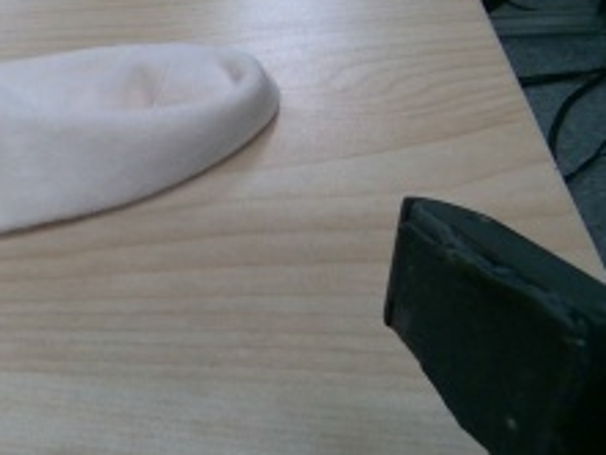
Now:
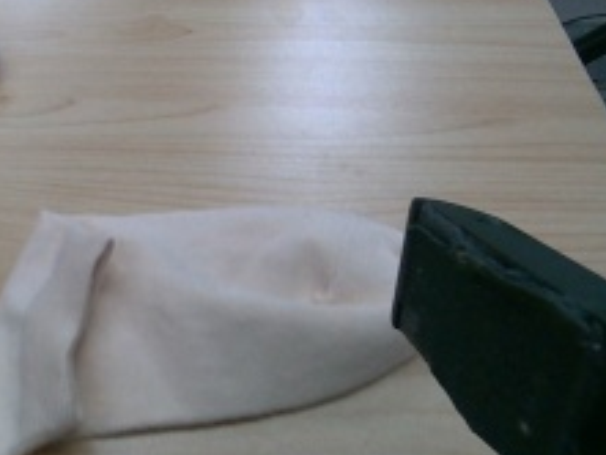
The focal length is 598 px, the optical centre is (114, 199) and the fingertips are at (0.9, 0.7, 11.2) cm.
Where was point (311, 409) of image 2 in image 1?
[127, 208]
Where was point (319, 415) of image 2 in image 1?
[134, 213]
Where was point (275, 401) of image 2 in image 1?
[90, 202]
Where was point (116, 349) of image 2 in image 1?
out of view
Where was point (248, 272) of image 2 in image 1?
[78, 97]
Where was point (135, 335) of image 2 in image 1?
out of view
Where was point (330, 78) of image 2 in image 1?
out of view
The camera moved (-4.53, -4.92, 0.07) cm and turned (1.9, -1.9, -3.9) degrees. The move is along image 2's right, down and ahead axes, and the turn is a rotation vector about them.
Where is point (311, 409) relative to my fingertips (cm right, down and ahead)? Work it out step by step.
Same point in image 1: (127, 208)
Lens distortion: small
Corrected for the turn = (127, 208) rotated by (-1.9, 1.9, 3.9) degrees = (146, 229)
Parallax in y = 229 - 409 = -180 px
Pixels from centre = 229 - 199 = 30 px
Depth = (focal length * move down - pixels from centre * move ahead) / parallax = (598 * (-4.92) - 30 * 0.07) / (-180) = (-2942.16 - 2.1) / (-180) = -2944.26 / (-180) = 16.4 cm
Right of the camera = (x - centre x) * depth / focal length = (311 - 114) * 16.4 / 598 = 5.4 cm
Down from the camera = (y - centre y) * depth / focal length = (409 - 199) * 16.4 / 598 = 5.8 cm
Offset = (right, down, depth) - fingertips = (5.4, 5.8, 16.4) - (0.9, 0.7, 11.2) = (4.5, 5.1, 5.2) cm
Between the fingers? no
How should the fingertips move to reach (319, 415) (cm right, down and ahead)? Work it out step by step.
Same point in image 1: (134, 213)
Lens distortion: small
Corrected for the turn = (134, 213) rotated by (-1.9, 1.9, 3.9) degrees = (152, 235)
Parallax in y = 235 - 415 = -180 px
Pixels from centre = 235 - 199 = 36 px
Depth = (focal length * move down - pixels from centre * move ahead) / parallax = (598 * (-4.92) - 36 * 0.07) / (-180) = (-2942.16 - 2.52) / (-180) = -2944.68 / (-180) = 16.4 cm
Right of the camera = (x - centre x) * depth / focal length = (319 - 114) * 16.4 / 598 = 5.6 cm
Down from the camera = (y - centre y) * depth / focal length = (415 - 199) * 16.4 / 598 = 5.9 cm
Offset = (right, down, depth) - fingertips = (5.6, 5.9, 16.4) - (0.9, 0.7, 11.2) = (4.7, 5.2, 5.2) cm
Between the fingers? no
